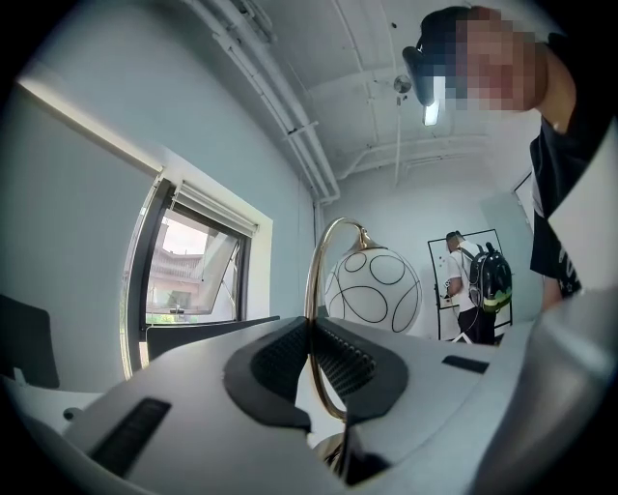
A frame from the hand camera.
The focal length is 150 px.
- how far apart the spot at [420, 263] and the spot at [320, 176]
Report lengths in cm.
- About 191.5 cm apart.
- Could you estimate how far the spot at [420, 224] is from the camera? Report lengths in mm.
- Around 1920 mm.
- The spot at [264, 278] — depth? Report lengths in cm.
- That's 106.1 cm.
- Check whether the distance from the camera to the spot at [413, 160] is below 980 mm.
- No.
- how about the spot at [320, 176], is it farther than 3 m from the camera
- No.
